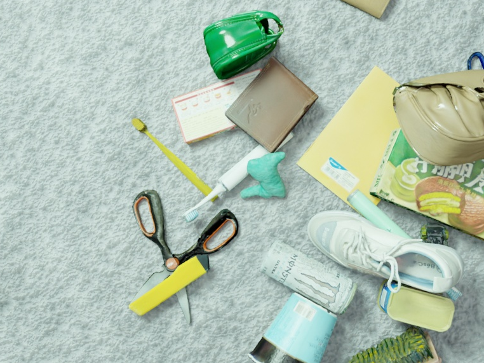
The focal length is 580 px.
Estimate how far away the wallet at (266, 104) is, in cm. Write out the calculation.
Edge pixels: (296, 76), (248, 134)
True span across the line of sight ≈ 11.9 cm
Apparent span = √((296 − 248)² + (134 − 76)²) = 75 px
Distance = focal length × true span / apparent span = 580 × 11.9 / 75 = 92.0 cm
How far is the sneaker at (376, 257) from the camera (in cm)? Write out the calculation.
Edge pixels: (307, 225), (459, 279)
True span across the line of sight ≈ 23.8 cm
Apparent span = √((459 − 307)² + (279 − 225)²) = 161 px
Distance = focal length × true span / apparent span = 580 × 23.8 / 161 = 85.7 cm
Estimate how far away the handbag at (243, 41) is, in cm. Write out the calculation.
Edge pixels: (208, 55), (283, 25)
True span across the line of sight ≈ 12.5 cm
Apparent span = √((283 − 208)² + (55 − 25)²) = 81 px
Distance = focal length × true span / apparent span = 580 × 12.5 / 81 = 89.5 cm
